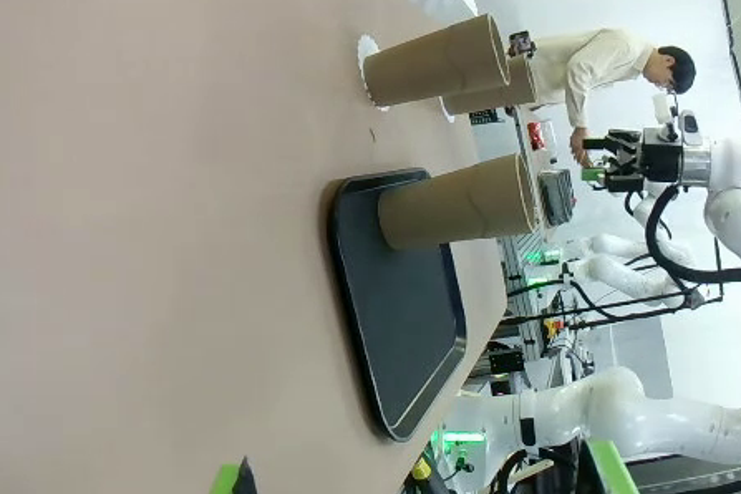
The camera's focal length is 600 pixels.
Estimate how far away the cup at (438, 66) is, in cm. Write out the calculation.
Real size ≈ 16.5 cm
Endpoints: (366, 87), (503, 48)
Size in pixels = √((503 − 366)² + (87 − 48)²) = 142 px
Depth = focal length × real size ÷ size in pixels = 600 × 16.5 ÷ 142 = 69.7 cm
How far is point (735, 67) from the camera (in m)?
3.234
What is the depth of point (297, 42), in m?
0.541
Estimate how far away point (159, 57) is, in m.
0.340
